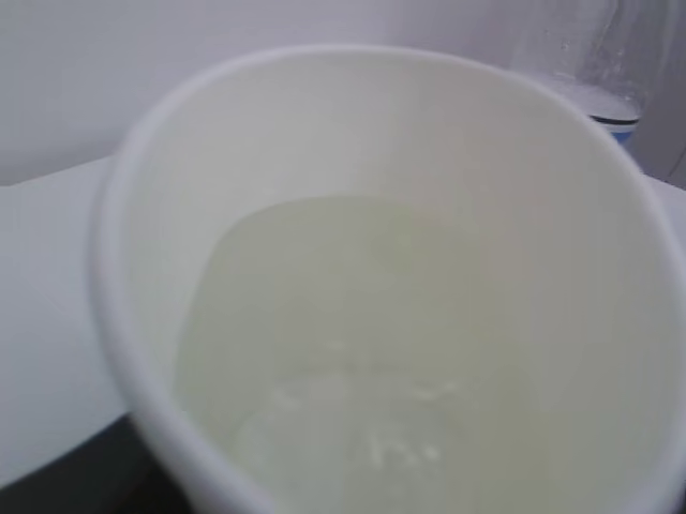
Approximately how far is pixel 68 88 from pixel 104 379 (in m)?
0.201

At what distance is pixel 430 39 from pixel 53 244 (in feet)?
1.806

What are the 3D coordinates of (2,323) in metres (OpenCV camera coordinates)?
(-0.149, 0.037, 0.233)

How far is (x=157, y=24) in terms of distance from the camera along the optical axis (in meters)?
0.358

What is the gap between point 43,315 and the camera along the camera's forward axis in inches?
9.52

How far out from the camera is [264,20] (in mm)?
439

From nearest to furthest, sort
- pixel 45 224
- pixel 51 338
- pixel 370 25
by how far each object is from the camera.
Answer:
pixel 51 338
pixel 45 224
pixel 370 25

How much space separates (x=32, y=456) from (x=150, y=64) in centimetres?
27.1

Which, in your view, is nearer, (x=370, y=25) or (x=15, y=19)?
(x=15, y=19)

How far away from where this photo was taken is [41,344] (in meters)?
0.229

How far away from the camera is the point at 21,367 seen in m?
0.217

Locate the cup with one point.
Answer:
(354, 269)

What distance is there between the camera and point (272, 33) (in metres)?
0.454

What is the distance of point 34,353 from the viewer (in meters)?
0.224

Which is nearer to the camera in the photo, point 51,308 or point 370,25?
point 51,308

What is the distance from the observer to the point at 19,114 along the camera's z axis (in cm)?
31.4

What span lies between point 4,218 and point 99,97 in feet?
0.340

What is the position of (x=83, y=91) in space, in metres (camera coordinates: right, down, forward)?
(-0.166, -0.094, 0.339)
